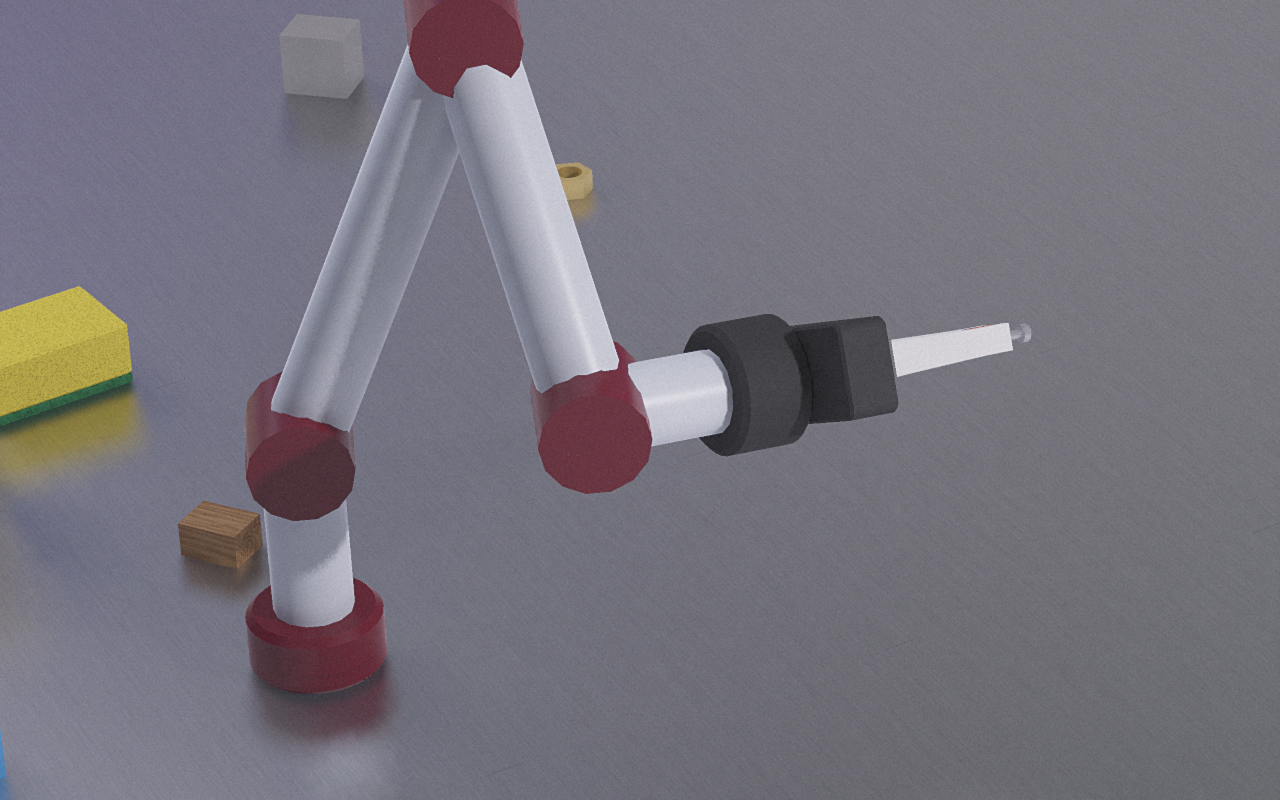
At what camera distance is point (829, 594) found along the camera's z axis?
2.422 meters

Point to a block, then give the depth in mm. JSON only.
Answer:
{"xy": [220, 534], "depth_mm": 2463}

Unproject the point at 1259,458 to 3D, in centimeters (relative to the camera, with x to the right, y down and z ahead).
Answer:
(35.4, 3.3, 253.0)

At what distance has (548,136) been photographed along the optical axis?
292.7 centimetres

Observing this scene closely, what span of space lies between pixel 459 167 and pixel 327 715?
64.1 centimetres

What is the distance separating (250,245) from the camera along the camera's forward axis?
9.214 feet

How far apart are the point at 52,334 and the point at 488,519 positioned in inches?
12.24

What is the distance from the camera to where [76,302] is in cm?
266.6

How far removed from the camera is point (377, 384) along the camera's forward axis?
2646mm

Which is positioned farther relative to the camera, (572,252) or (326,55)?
(326,55)

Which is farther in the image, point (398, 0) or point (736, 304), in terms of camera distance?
point (398, 0)

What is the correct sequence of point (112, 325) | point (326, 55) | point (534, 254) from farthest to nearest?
point (326, 55) > point (112, 325) > point (534, 254)

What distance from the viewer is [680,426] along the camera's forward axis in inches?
87.21

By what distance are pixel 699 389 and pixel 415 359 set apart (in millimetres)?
484

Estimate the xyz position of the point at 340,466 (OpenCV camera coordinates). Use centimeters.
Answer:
(-15.5, 3.4, 229.2)

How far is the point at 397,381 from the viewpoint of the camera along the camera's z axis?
264.8cm

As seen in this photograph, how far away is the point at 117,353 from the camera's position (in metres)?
2.645

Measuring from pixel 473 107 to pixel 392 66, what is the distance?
85.0 centimetres
